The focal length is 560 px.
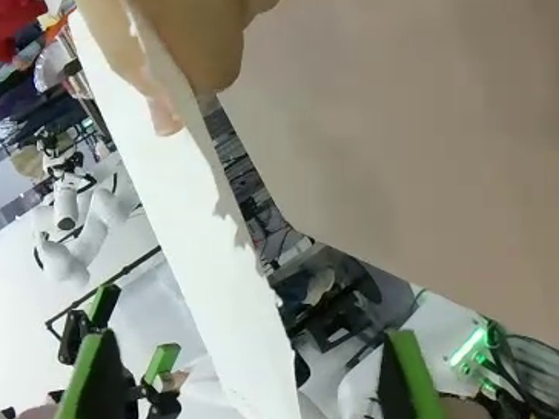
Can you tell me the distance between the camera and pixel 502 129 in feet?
1.19

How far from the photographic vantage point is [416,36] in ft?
1.25

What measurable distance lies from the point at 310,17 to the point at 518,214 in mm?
250

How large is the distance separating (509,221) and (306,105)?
0.905 ft

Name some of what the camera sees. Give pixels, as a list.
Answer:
- paper (208, 261)

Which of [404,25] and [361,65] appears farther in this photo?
[361,65]

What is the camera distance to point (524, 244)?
0.42 meters

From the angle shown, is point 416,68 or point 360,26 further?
point 360,26

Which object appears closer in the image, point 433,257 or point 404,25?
point 404,25

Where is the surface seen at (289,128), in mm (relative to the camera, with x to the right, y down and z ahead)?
(13, -101, 689)

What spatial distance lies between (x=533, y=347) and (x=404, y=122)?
19.49 inches

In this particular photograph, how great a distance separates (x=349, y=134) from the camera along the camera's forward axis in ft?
1.84

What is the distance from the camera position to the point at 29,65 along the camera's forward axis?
11.511 feet

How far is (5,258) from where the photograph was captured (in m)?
3.46

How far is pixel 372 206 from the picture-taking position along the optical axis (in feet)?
2.04

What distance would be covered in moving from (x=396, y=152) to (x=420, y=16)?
0.16 m

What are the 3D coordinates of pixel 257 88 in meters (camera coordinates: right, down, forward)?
(-0.028, -0.155, 0.701)

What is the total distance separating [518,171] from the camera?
1.224ft
